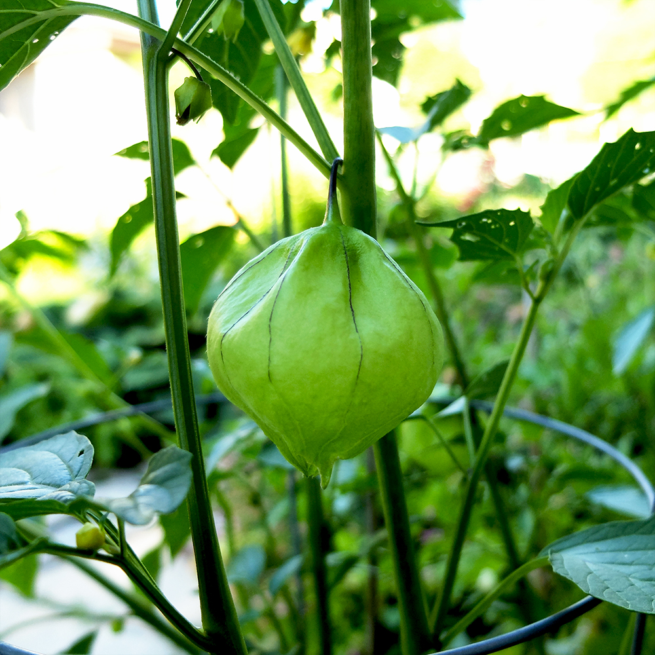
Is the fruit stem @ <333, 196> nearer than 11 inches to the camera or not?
yes
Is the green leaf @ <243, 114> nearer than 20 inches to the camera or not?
yes
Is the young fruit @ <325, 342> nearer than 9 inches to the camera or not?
yes
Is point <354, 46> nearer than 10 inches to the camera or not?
yes
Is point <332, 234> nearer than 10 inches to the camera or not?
yes
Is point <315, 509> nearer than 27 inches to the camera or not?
yes
